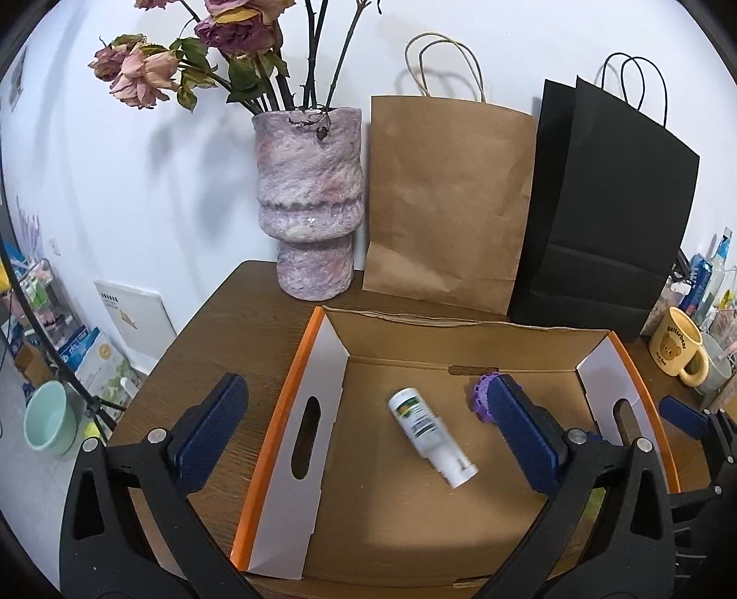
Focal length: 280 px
How far off is the spot at (572, 410) from whoever took this picture, in cm?
approx. 22.8 cm
Determine whether the spot at (212, 328) or the spot at (277, 421) is closer to the camera.
the spot at (277, 421)
What distance separates the spot at (241, 305) from the camera, in cm?
approx. 35.9 cm
Find the depth of the spot at (441, 490). (in cm)
approx. 17.9 cm
Distance from camera to the spot at (472, 133): does it exceed 60 cm?
no
i need the depth for the spot at (528, 126)
(in cm)
approx. 24.9 cm
Give the 3D distance separating the spot at (528, 126) and the spot at (241, 305). (in cm)
approx. 43.1 cm
From the spot at (572, 410), how far is the spot at (212, 328), in cm?
approx. 43.7 cm
